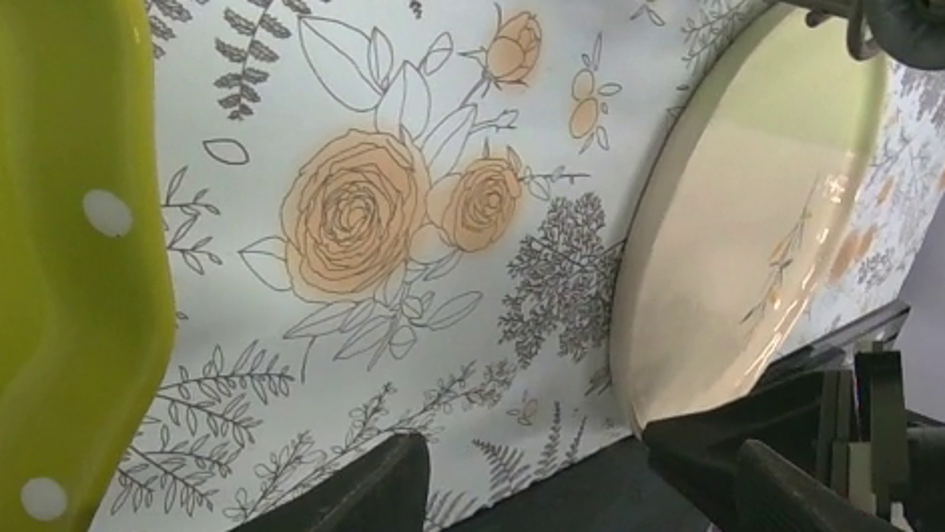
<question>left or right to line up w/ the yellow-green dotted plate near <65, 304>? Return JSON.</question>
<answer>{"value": "left"}</answer>
